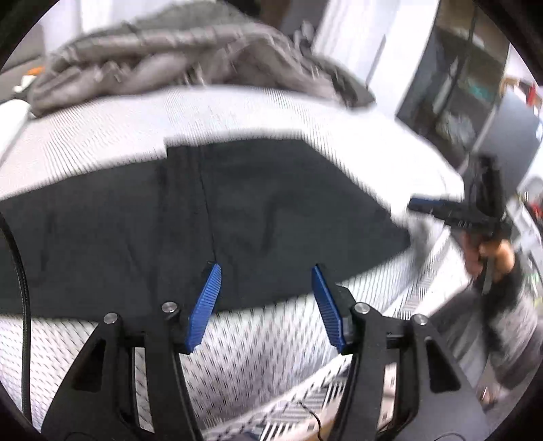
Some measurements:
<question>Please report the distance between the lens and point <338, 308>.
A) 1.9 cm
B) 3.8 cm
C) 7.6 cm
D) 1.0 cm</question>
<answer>C)</answer>
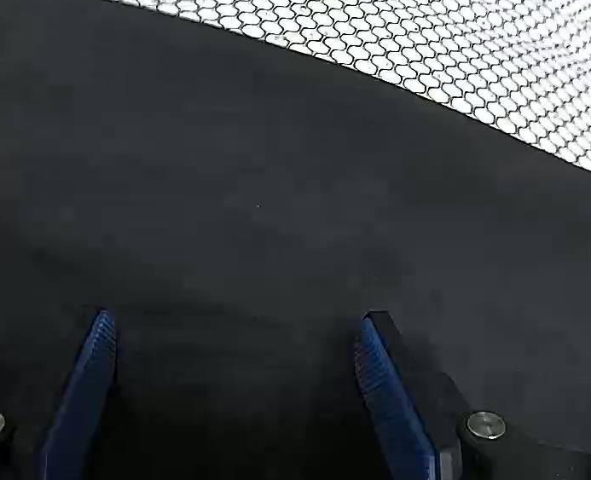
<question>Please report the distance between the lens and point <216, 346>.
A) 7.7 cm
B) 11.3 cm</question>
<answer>B)</answer>
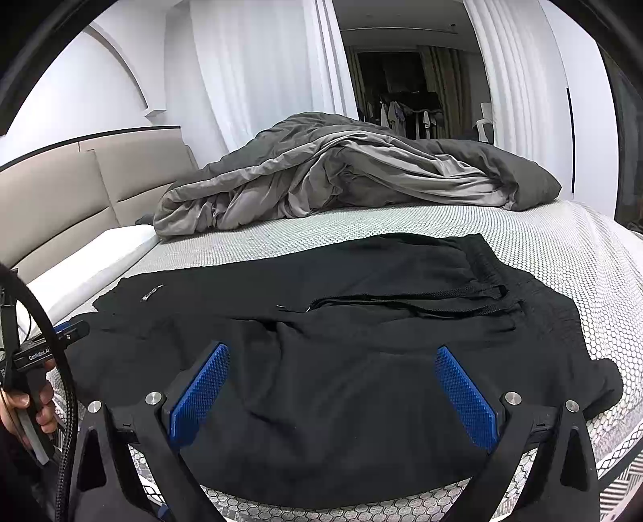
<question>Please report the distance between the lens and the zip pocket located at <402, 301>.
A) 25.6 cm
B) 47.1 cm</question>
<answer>A)</answer>
